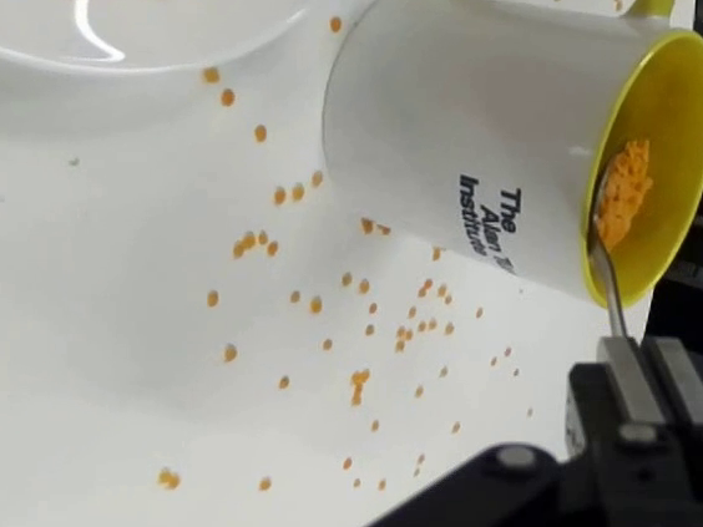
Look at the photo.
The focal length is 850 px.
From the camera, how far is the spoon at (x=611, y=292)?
Around 225mm
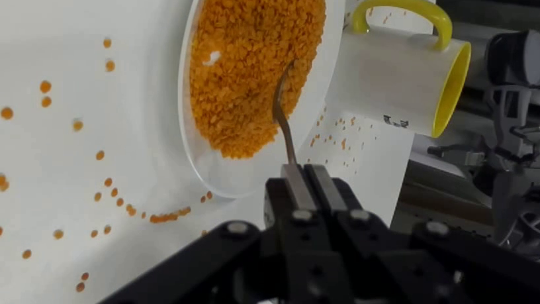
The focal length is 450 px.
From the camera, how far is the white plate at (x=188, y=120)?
Around 235mm
